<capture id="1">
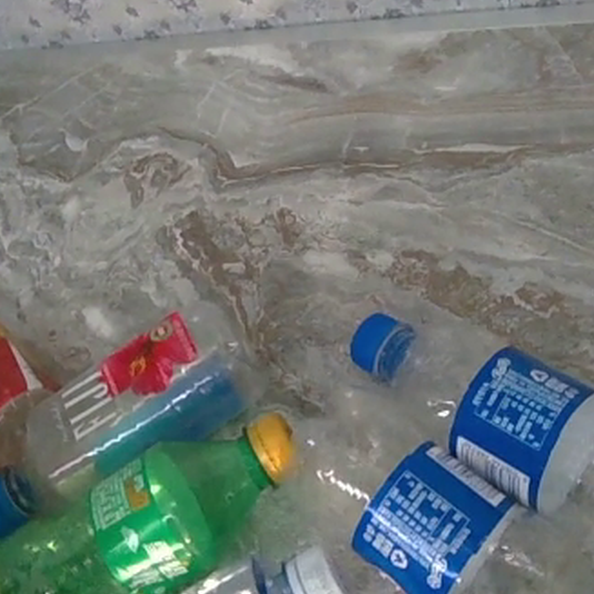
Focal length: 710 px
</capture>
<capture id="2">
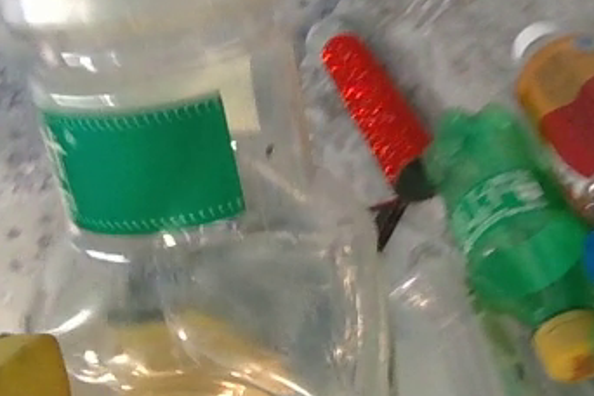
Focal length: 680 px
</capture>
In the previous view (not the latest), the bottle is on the left.
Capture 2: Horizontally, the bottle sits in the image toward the right.
